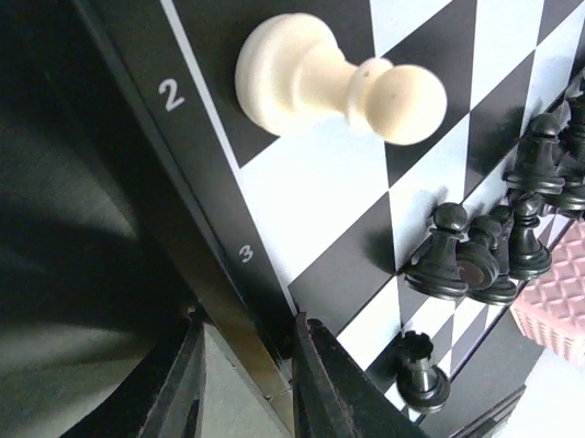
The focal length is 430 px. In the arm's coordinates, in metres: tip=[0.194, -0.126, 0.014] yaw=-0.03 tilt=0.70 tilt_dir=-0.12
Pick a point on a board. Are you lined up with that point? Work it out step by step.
Board: at (316, 213)
Where the gripper would land if it went straight down: (248, 340)
Offset right in the picture ≈ 0.009 m
Offset up in the picture ≈ 0.033 m
Picture right, in the arm's axes = (cos(yaw), sin(yaw)) = (cos(-0.03), sin(-0.03)) = (1.000, -0.030)
Picture up, in the arm's axes = (-sin(yaw), cos(yaw)) = (0.030, 1.000)
Move = offset right × picture right + offset up × picture up = 0.009 × (1.000, -0.030) + 0.033 × (0.030, 1.000) = (0.010, 0.033) m
New position = tip + move = (0.194, -0.126) + (0.010, 0.033) = (0.204, -0.093) m
Distance to move = √(0.010² + 0.033²) = 0.034 m
Lined up (within 0.02 m)? 0.034 ≥ 0.02, so no
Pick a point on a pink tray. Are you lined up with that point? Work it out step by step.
Pink tray: at (553, 312)
Where the gripper would land if it went straight down: (248, 340)
Offset right in the picture ≈ 0.260 m
Offset up in the picture ≈ -0.140 m (measured in the arm's xy plane; from this camera angle, the point appears above the landing spot)
Picture right, in the arm's axes = (cos(yaw), sin(yaw)) = (cos(-0.03), sin(-0.03)) = (1.000, -0.030)
Picture up, in the arm's axes = (-sin(yaw), cos(yaw)) = (0.030, 1.000)
Move = offset right × picture right + offset up × picture up = 0.260 × (1.000, -0.030) + (-0.140) × (0.030, 1.000) = (0.256, -0.148) m
New position = tip + move = (0.194, -0.126) + (0.256, -0.148) = (0.450, -0.274) m
Distance to move = √(0.256² + (-0.148)²) = 0.296 m
Lined up (within 0.02 m)? 0.296 ≥ 0.02, so no
